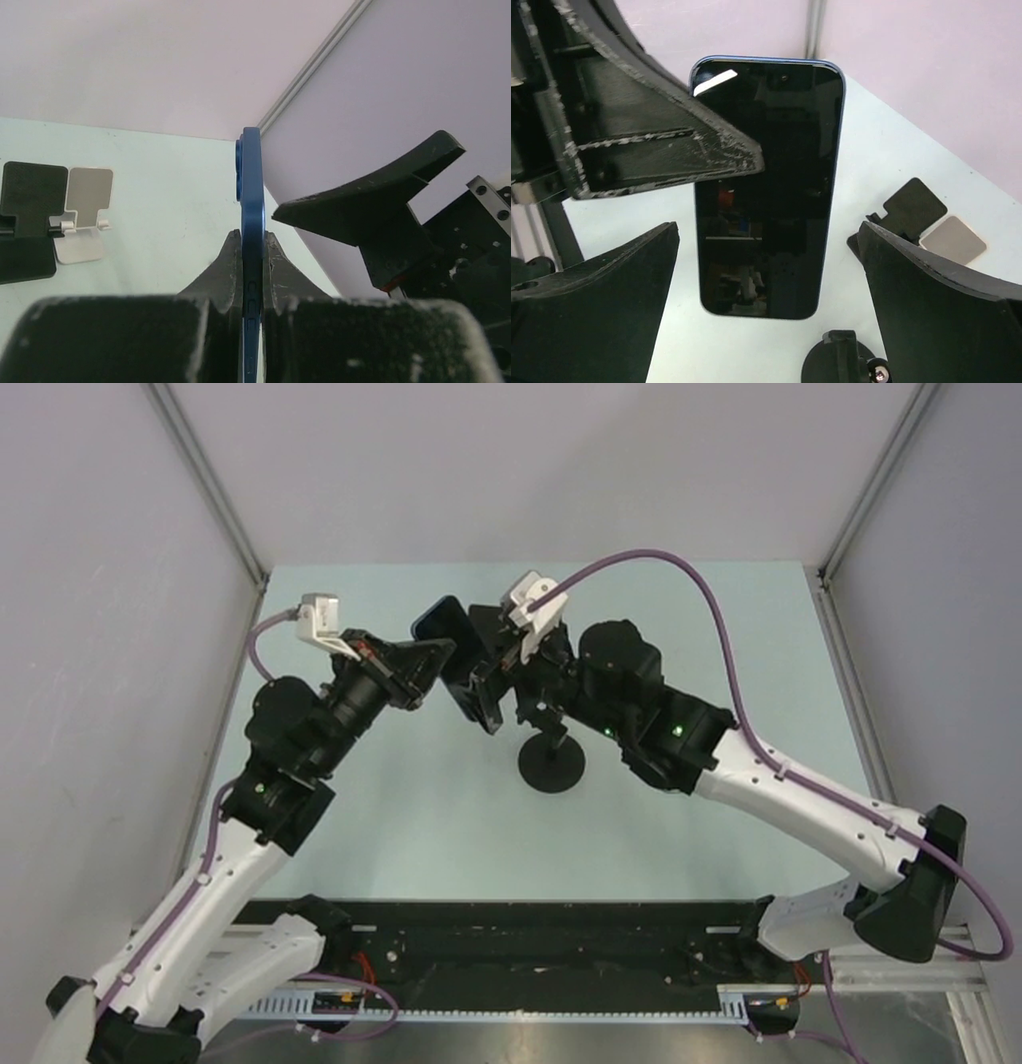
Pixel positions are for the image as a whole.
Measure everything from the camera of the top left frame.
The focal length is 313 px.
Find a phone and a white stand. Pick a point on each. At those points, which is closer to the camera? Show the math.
Phone: pixel (251, 182), depth ≈ 11.5 cm
White stand: pixel (84, 214), depth ≈ 45.4 cm
Depths: 11.5 < 45.4
Closer: phone
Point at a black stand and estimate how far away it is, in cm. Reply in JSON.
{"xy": [31, 215], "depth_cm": 39.1}
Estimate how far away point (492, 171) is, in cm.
67.1
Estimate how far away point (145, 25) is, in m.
0.56
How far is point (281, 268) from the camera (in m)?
0.10
